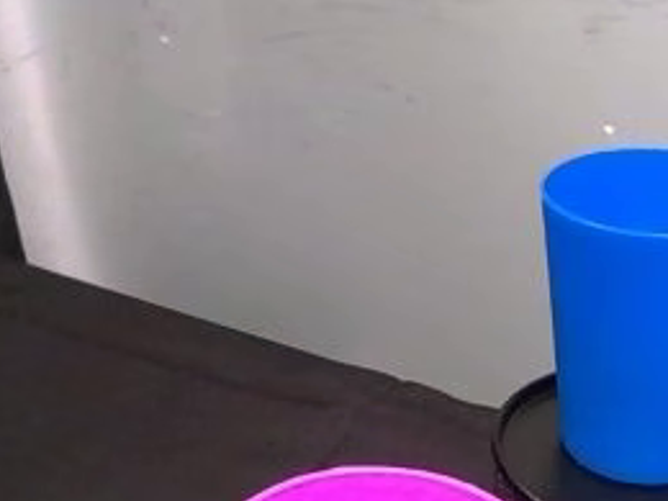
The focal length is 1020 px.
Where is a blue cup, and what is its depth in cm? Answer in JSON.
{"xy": [659, 237], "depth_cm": 24.0}
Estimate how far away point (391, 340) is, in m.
0.90
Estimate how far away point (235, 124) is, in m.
0.89
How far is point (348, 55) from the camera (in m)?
0.80
